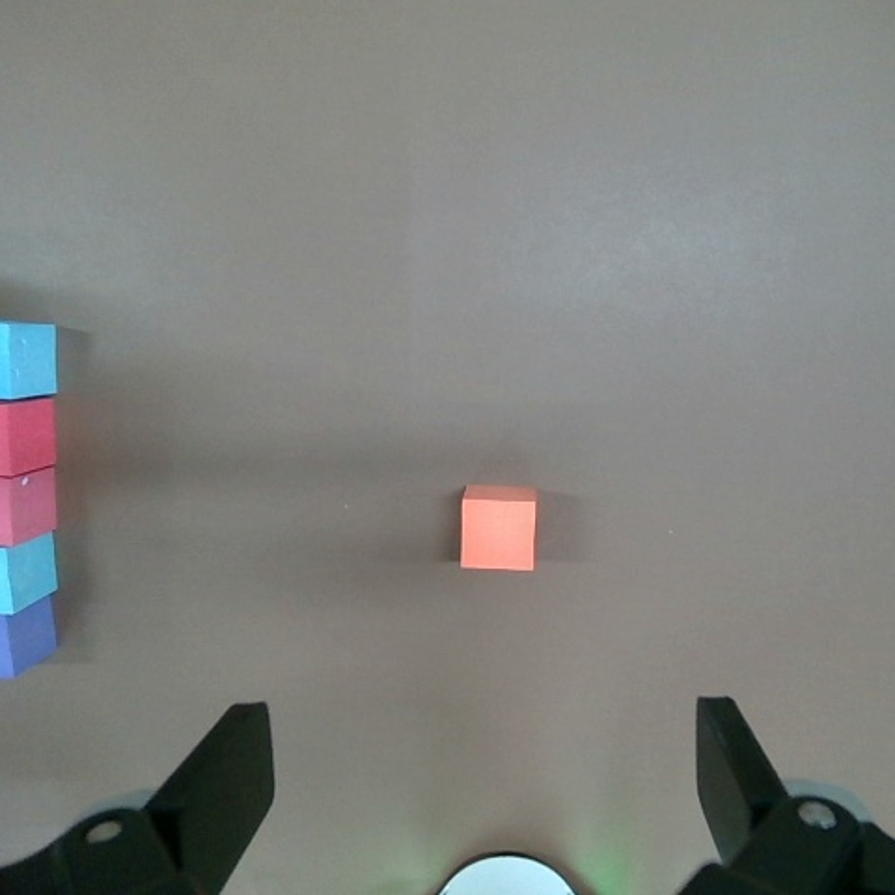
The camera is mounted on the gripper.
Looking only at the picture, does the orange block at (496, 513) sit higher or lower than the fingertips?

higher

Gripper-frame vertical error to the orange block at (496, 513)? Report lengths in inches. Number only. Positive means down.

1.7

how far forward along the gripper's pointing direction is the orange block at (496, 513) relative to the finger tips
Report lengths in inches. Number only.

17.2

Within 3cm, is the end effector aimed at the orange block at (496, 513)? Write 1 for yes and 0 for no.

0

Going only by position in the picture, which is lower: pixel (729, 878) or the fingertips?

pixel (729, 878)

